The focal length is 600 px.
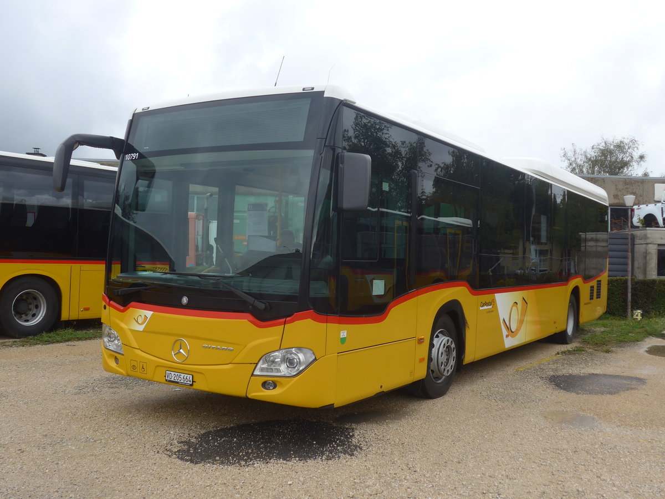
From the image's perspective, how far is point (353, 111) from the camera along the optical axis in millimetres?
5125

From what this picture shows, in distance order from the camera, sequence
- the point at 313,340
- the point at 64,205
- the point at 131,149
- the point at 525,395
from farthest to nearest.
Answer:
the point at 64,205 → the point at 525,395 → the point at 131,149 → the point at 313,340

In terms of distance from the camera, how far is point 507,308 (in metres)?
8.20

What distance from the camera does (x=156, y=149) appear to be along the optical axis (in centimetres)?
545

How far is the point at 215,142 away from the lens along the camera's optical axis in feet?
16.8

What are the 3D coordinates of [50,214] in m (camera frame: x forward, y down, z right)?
(10.44, -0.60, -4.89)

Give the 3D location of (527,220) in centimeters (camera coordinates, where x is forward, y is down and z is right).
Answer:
(889, -43, 288)

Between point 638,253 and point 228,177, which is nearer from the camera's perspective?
point 228,177

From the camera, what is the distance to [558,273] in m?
10.1

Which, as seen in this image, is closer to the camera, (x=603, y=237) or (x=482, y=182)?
(x=482, y=182)

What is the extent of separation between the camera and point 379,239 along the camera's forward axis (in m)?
5.38

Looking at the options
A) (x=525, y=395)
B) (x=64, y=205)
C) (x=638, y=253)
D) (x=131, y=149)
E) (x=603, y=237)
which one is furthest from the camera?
(x=638, y=253)

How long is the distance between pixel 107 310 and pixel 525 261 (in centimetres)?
587

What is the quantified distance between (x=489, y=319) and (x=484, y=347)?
37 centimetres

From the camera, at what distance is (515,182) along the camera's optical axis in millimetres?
8508

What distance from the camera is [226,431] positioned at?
5.28 metres

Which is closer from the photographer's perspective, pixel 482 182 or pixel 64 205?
pixel 482 182

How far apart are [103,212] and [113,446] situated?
7.21 m

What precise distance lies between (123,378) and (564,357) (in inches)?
269

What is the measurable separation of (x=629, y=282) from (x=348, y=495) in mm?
13955

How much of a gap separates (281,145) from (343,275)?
1.17 m

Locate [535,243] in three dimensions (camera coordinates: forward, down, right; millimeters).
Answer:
(9188, -97, 3098)

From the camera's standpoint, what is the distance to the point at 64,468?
4316 mm
